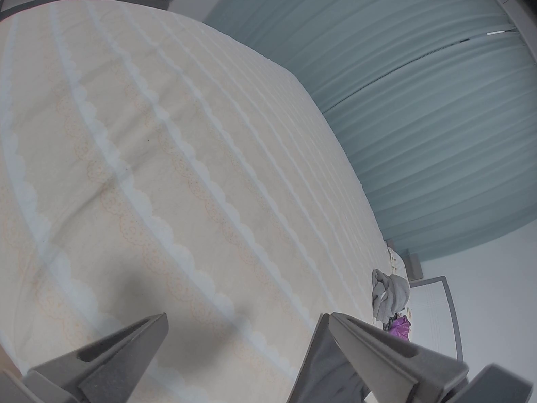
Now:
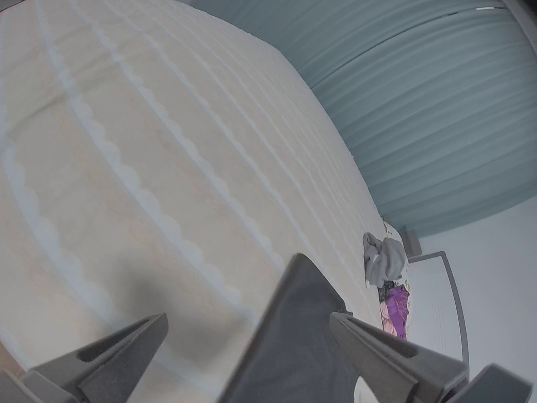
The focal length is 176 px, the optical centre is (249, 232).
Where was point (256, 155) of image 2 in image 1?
[295, 225]
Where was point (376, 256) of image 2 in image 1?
[384, 293]
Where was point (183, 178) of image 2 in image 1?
[246, 273]
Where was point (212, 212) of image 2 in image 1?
[269, 300]
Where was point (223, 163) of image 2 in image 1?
[273, 246]
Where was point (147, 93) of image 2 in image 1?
[201, 171]
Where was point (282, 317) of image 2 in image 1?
[315, 373]
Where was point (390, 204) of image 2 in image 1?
[394, 229]
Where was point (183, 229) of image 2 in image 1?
[250, 322]
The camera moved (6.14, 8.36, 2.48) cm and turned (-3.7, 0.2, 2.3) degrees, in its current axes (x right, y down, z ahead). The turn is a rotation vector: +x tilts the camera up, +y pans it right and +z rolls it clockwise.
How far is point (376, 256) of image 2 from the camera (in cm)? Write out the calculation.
Match in image 1: (384, 293)
Lens distortion: too large to triangulate
Depth by eye ≈ 49.3 cm
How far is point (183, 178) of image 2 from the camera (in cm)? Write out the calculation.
Match in image 1: (246, 273)
Lens distortion: small
Without the rotation = (246, 273) rotated by (3.7, -0.2, -2.3) degrees = (247, 261)
Disparity in y = 261 − 178 = 83 px
Pixels from centre = 261 − 232 = 29 px
Depth = (focal length × move down − pixels from centre × move ahead) ÷ disparity = (176 × 8.36 − 29 × 2.48) ÷ 83 = (1471.36 − 71.92) ÷ 83 = 1399.44 ÷ 83 = 16.9 cm
